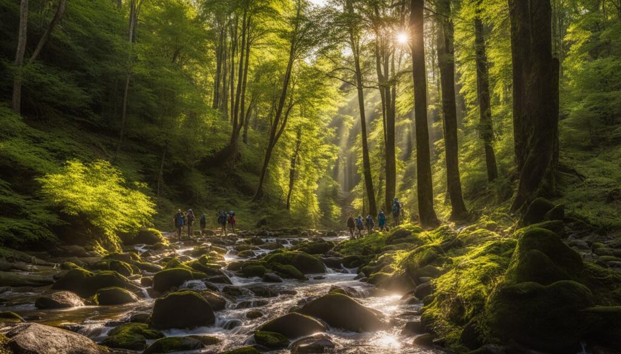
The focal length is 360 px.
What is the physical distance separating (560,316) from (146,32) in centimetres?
3225

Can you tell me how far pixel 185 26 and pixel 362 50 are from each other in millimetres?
15310

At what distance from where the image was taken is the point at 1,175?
12.2m

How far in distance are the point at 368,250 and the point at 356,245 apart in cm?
132

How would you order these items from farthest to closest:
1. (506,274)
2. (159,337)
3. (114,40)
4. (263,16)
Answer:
(263,16)
(114,40)
(159,337)
(506,274)

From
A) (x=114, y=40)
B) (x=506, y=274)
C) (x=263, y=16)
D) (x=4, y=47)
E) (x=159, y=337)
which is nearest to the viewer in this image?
(x=506, y=274)

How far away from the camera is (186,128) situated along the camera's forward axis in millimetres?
24984

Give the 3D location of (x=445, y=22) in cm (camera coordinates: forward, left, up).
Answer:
(1455, -544, 626)

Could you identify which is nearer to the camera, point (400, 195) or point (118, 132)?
point (118, 132)

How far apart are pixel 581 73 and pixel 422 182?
12109 mm

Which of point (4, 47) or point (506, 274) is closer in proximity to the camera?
point (506, 274)

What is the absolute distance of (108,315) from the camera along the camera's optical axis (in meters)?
7.47

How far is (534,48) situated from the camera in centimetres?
958

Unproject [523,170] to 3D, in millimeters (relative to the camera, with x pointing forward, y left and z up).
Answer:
(9406, -5557, 174)

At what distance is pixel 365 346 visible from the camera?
5.60m

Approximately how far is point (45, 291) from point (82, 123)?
16.8 m

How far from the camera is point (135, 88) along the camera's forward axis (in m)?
24.4

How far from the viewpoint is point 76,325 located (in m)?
6.64

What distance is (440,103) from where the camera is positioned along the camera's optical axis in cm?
2078

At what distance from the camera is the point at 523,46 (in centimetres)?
1066

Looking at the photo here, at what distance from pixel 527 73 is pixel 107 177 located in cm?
1498

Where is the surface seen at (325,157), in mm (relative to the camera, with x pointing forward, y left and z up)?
(44781, -1844, 2409)

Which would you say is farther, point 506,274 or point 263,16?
point 263,16
